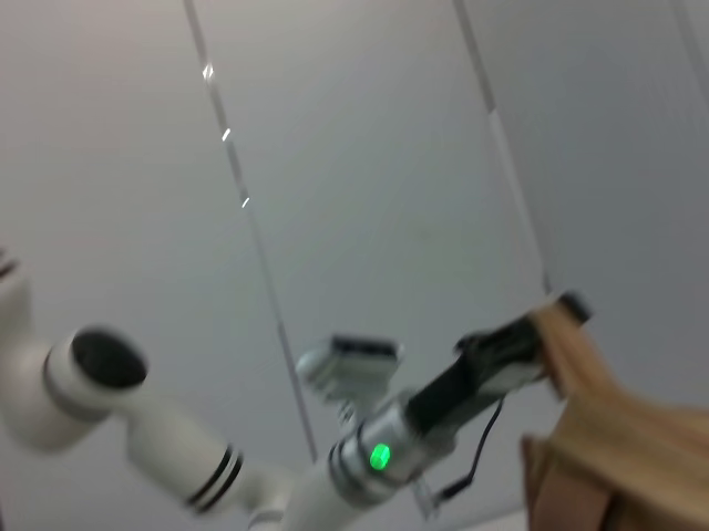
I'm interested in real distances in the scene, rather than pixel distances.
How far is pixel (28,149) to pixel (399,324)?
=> around 21.4 inches
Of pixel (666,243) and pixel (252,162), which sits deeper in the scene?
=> pixel (252,162)
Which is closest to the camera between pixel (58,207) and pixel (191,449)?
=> pixel (191,449)
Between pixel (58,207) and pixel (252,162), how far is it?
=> around 10.1 inches
